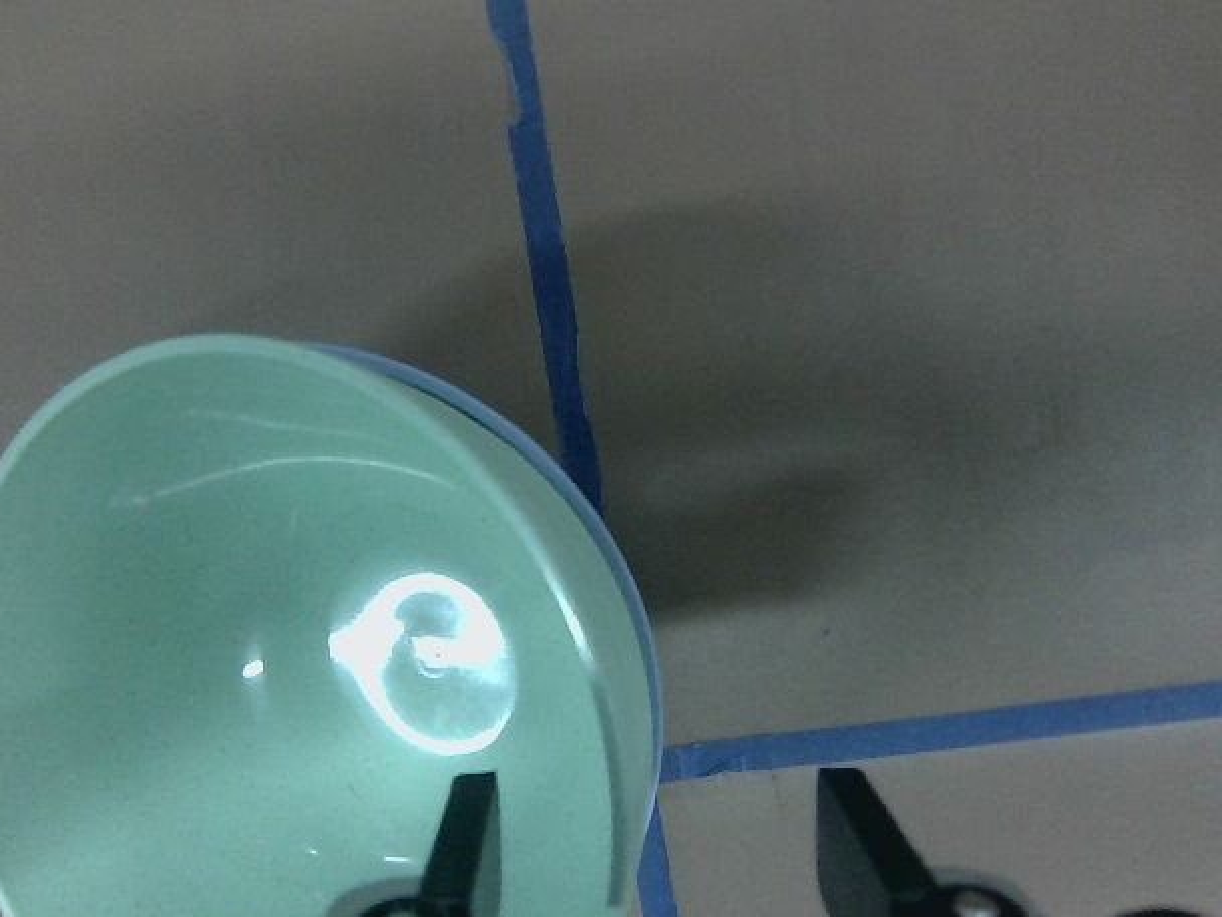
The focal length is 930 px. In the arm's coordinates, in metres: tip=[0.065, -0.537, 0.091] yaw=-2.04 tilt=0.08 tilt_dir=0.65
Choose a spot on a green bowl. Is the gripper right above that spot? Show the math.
Green bowl: at (272, 588)
Where the gripper would land: (657, 766)
Offset right in the picture ≈ -0.099 m
Offset up in the picture ≈ 0.026 m
Picture right, in the arm's axes = (cos(yaw), sin(yaw)) = (cos(-2.04), sin(-2.04)) = (-0.452, -0.892)
Picture up, in the arm's axes = (-sin(yaw), cos(yaw)) = (0.892, -0.452)
Move = offset right × picture right + offset up × picture up = -0.099 × (-0.452, -0.892) + 0.026 × (0.892, -0.452) = (0.068, 0.077) m
Goal = tip + move = (0.065, -0.537) + (0.068, 0.077) = (0.133, -0.460) m
Distance to move = √(0.068² + 0.077²) = 0.103 m
Lined up (within 0.02 m)? 0.103 ≥ 0.02, so no
